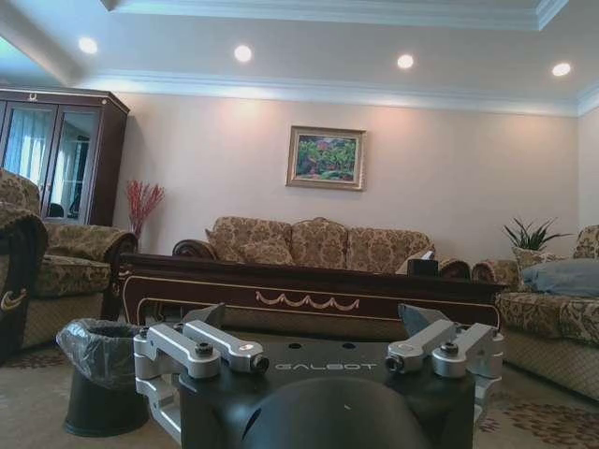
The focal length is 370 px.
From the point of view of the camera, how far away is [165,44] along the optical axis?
3.481 metres

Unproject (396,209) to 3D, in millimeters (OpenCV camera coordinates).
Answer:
(1032, -193, 3748)

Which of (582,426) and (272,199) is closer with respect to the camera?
(582,426)

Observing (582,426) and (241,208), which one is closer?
(582,426)

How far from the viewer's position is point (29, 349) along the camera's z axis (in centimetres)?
178.9

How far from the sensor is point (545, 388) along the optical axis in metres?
1.794

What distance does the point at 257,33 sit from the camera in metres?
3.201

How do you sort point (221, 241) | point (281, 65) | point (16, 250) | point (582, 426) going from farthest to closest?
point (281, 65)
point (221, 241)
point (16, 250)
point (582, 426)

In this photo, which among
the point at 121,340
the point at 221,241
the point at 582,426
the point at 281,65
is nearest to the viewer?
the point at 121,340

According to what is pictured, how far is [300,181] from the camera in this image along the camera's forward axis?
3.816m

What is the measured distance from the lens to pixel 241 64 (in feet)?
12.171

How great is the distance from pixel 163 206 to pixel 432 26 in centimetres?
299.8

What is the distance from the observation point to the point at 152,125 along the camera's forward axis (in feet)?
13.018

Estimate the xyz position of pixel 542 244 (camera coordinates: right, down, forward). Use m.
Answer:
(2.414, 0.163, 3.556)

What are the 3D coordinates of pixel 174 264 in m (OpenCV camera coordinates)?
(-0.537, 0.162, 1.633)

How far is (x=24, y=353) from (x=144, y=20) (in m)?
2.780

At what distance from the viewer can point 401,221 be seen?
146.81 inches

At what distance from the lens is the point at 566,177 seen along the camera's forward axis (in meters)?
3.719

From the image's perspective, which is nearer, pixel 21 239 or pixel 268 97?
pixel 21 239

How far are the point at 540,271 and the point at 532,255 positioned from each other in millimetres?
341

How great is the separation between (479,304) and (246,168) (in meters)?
2.797

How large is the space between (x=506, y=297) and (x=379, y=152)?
2.090m

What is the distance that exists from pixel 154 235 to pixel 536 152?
4.049 m
